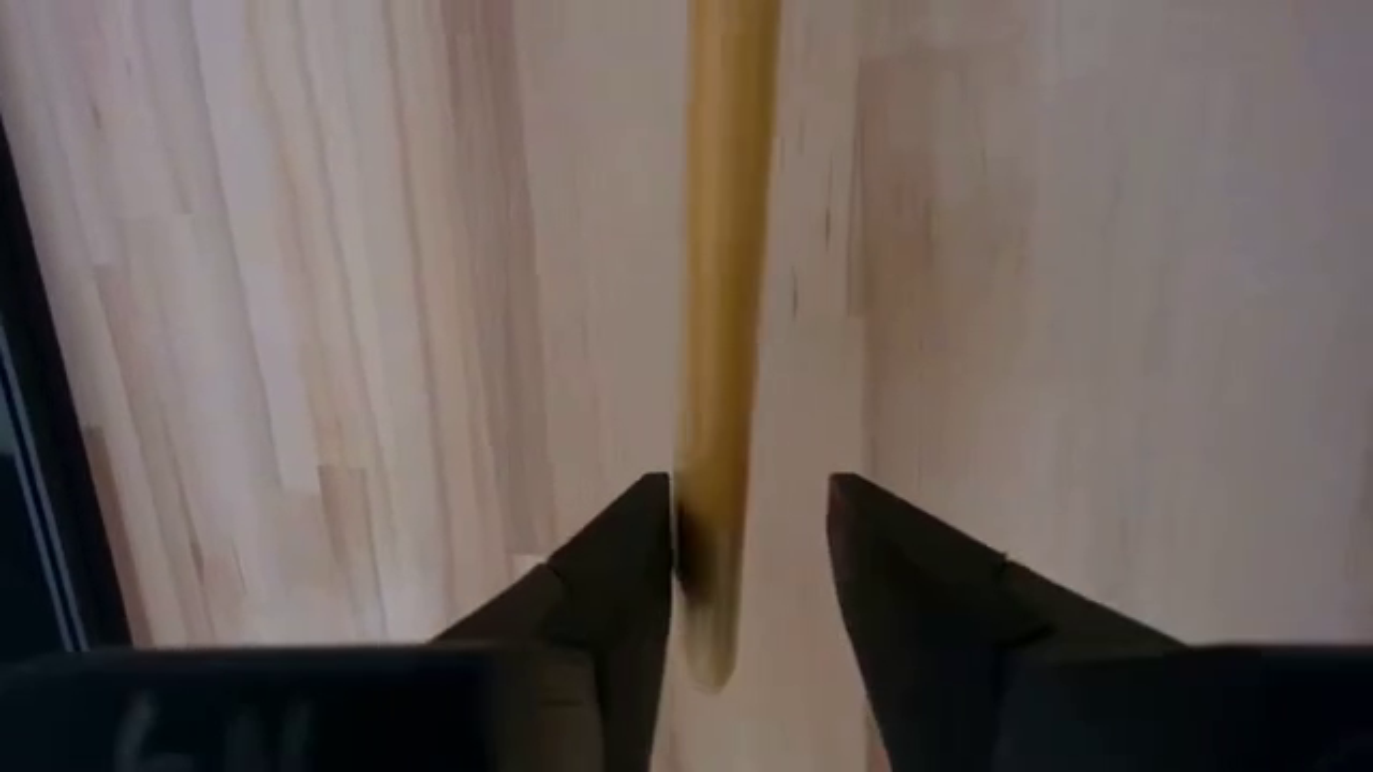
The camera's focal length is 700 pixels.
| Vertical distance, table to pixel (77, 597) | 0.018 metres. |
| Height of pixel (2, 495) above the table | 0.023 metres. |
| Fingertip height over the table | 0.116 metres. |
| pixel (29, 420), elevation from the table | 0.017 metres. |
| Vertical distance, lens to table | 0.216 metres. |
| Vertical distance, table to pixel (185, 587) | 0.000 metres. |
